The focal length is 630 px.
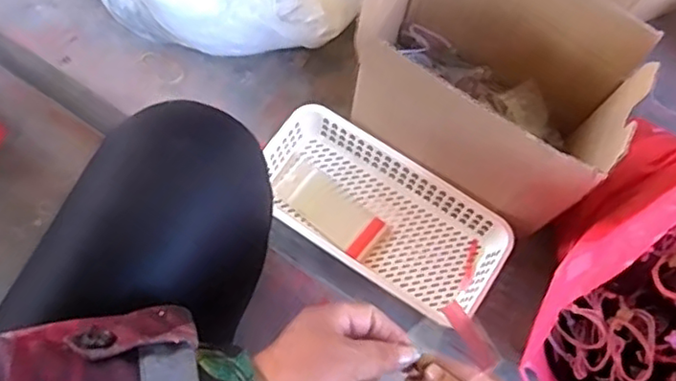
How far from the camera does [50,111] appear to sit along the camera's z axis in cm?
92.4

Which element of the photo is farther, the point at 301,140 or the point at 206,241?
the point at 301,140

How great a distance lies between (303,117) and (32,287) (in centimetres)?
35.1

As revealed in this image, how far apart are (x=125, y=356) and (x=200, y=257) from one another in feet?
0.352

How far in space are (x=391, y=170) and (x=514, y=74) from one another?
167 millimetres

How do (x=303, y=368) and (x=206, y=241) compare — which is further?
(x=206, y=241)

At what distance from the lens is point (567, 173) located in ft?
1.633

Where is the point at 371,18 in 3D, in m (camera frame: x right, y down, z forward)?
(0.030, -0.150, 0.545)

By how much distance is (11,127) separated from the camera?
911 mm

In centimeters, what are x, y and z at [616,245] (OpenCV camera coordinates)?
(20.4, 4.0, 45.9)

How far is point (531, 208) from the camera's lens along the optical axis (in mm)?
600

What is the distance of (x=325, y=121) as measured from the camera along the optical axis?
2.239 feet

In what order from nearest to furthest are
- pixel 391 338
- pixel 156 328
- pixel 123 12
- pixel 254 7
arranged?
1. pixel 156 328
2. pixel 391 338
3. pixel 254 7
4. pixel 123 12

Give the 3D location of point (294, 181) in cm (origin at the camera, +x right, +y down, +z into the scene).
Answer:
(-4.8, -1.0, 68.5)

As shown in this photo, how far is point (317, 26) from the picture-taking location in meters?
0.621

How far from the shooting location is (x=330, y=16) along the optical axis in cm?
62.0

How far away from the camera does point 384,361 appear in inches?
15.67

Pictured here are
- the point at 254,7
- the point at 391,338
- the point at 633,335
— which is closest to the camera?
the point at 391,338

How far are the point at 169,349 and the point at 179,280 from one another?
84mm

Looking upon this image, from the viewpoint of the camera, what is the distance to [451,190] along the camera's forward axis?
0.667 metres

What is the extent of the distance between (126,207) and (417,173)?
348mm

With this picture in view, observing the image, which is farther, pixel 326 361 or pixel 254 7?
pixel 254 7

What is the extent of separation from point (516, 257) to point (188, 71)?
431 mm
